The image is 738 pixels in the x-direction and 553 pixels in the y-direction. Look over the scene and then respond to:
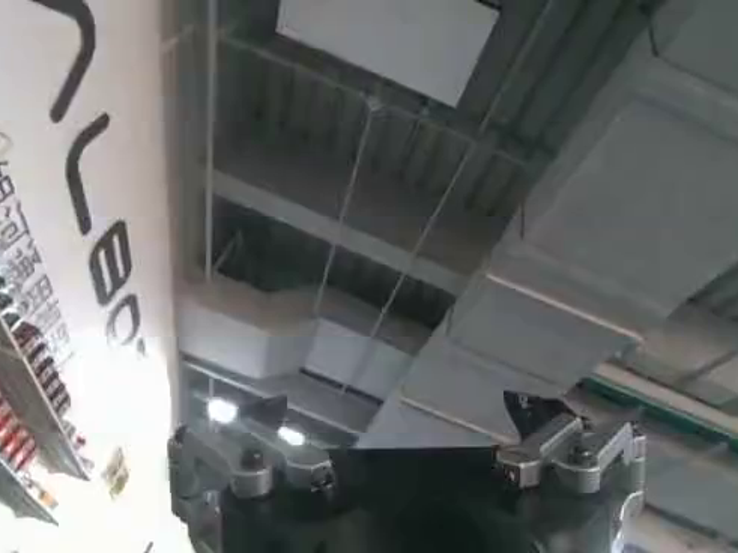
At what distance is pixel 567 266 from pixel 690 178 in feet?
2.41

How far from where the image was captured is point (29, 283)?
8.842 ft

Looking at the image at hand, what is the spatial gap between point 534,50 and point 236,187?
2442 mm

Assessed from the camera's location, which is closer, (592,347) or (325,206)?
(592,347)

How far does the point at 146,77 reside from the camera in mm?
2925

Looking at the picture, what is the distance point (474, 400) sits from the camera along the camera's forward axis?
4083mm

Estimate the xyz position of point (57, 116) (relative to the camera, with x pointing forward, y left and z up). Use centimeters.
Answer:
(233.4, 144.8, 74.4)

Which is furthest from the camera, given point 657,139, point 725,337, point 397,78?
point 725,337

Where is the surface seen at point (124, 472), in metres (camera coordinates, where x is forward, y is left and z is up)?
(6.033, 2.990, -2.391)

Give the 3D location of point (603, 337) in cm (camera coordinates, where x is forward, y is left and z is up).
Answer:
(291.2, -139.1, -36.0)

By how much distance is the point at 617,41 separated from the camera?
283.2 centimetres

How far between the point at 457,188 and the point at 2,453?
340.2cm

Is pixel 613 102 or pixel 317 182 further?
pixel 317 182

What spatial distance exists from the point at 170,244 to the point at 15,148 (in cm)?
227.2

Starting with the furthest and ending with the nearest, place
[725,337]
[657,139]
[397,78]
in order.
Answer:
[725,337], [397,78], [657,139]

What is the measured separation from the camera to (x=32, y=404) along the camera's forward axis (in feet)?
8.52

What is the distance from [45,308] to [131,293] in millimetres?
1134

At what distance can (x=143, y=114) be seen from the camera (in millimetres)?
3063

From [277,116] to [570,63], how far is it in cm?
235.8

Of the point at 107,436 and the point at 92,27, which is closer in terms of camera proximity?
the point at 92,27

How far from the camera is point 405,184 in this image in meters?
4.34

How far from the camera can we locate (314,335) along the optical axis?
5514 millimetres

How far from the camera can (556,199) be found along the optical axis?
7.381 feet
